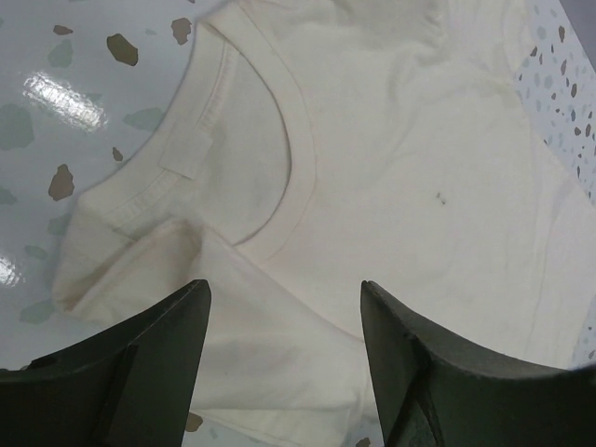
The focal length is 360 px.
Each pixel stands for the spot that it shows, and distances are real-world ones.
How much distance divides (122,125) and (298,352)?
214 millimetres

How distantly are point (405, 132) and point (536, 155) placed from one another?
9.11 inches

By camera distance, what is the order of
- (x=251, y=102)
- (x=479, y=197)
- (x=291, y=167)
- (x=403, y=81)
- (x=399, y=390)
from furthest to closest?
(x=479, y=197), (x=403, y=81), (x=291, y=167), (x=251, y=102), (x=399, y=390)

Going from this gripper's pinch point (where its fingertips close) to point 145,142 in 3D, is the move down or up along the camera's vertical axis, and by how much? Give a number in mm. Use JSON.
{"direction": "up", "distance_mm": 77}

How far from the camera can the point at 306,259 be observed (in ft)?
0.970

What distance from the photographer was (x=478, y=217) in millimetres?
404

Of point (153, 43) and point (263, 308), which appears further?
point (263, 308)

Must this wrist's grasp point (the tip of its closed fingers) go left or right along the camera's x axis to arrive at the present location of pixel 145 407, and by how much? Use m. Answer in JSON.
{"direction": "left", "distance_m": 0.030}

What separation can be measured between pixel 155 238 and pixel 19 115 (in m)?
0.098

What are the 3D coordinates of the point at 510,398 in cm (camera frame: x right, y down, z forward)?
(2.7, 2.2, 4.7)

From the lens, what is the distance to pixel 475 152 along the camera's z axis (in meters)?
0.388

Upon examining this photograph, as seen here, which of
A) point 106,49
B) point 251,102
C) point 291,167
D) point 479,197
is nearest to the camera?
point 106,49

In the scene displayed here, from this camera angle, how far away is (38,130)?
198 mm

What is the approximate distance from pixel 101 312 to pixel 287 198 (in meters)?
0.146

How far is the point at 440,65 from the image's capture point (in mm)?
346

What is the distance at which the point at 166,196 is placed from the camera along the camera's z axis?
0.236 metres

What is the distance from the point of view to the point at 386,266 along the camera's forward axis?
1.119ft

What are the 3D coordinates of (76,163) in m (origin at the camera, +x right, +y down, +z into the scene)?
(-0.132, -0.037, 0.209)

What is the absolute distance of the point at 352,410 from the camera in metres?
0.341

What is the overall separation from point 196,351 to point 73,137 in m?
0.156

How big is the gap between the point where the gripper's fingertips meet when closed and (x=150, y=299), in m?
0.132

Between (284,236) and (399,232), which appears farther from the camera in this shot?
(399,232)

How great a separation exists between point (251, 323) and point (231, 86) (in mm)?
173

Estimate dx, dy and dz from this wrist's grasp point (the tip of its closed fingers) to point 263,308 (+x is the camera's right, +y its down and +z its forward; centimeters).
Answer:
(-2.4, 3.9, 13.2)

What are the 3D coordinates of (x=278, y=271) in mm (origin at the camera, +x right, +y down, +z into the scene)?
(-20, 35, 285)

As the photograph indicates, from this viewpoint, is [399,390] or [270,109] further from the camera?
[270,109]

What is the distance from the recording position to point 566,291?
0.537 m
